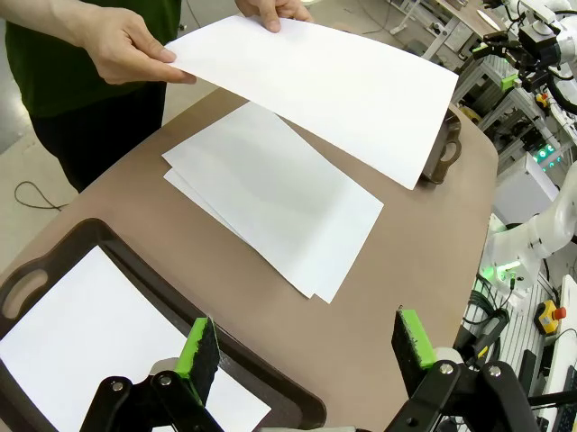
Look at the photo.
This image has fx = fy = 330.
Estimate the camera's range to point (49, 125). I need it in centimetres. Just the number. 51.0
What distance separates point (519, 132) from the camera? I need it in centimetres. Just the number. 207.6
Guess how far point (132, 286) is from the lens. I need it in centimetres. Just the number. 36.1
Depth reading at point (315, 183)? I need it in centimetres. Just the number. 52.0
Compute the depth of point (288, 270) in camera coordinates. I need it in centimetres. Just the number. 44.2
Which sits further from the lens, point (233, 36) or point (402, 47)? point (402, 47)
